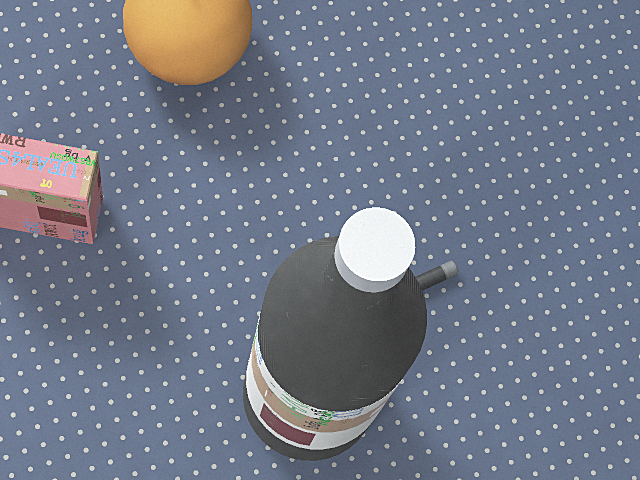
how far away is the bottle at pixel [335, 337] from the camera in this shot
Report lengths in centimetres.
It's about 70 centimeters away.

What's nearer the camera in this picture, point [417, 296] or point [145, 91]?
Point [417, 296], by the look of it.

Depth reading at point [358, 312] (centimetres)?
I'd estimate 67 centimeters.

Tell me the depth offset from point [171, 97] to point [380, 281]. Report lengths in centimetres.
Around -33 centimeters, I think.

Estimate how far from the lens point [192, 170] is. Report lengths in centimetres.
The camera is 95 centimeters from point [192, 170].

